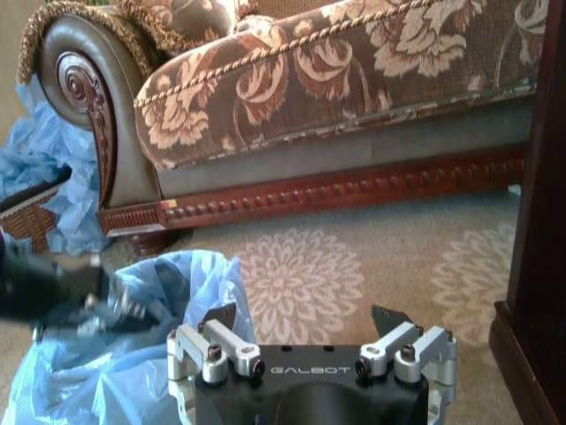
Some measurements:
### I want to know how far the point at (326,310) is from the camera.
A) 2.96 m
B) 1.42 m
C) 0.68 m
C

### distance camera the bag located at (133,371)
A) 0.13 m
B) 0.47 m
C) 0.25 m
C

### How far off is the point at (108,183) from whoever took this picture?
A) 2.78 m
B) 1.63 m
C) 0.96 m
D) 4.73 m
C

### nearer the camera? the point at (170,45) or the point at (411,298)
A) the point at (170,45)
B) the point at (411,298)
B

### Which is closer to where the photo was taken from, the point at (409,77) or the point at (71,112)?
A) the point at (409,77)
B) the point at (71,112)
A

